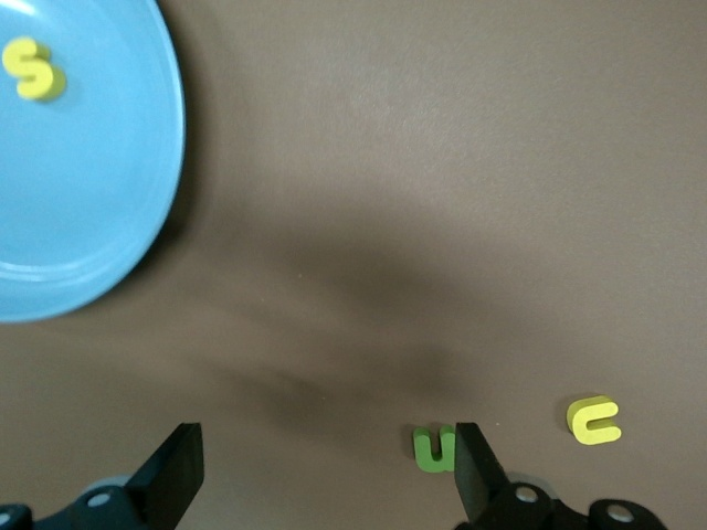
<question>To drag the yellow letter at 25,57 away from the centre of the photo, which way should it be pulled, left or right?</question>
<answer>left</answer>
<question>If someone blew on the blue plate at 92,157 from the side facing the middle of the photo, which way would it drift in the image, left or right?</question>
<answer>left</answer>
